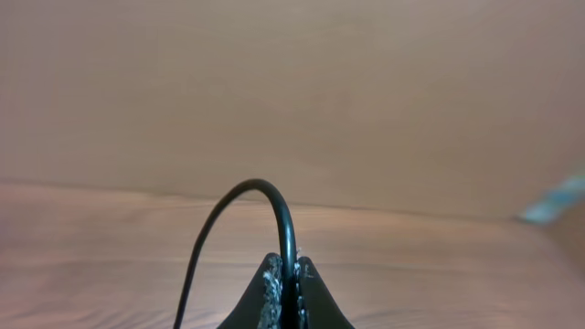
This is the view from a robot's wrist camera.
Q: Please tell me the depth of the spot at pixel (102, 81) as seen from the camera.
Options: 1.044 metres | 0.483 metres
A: 0.483 metres
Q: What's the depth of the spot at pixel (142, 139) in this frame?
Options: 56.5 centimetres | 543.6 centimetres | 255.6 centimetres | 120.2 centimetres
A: 56.5 centimetres
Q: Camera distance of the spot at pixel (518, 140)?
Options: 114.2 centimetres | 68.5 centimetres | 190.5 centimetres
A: 68.5 centimetres
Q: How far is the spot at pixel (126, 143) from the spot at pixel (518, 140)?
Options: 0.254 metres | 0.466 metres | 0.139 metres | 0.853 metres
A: 0.853 metres
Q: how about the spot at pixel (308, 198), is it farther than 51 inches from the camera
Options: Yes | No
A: No
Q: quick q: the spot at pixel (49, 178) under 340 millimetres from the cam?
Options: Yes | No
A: No
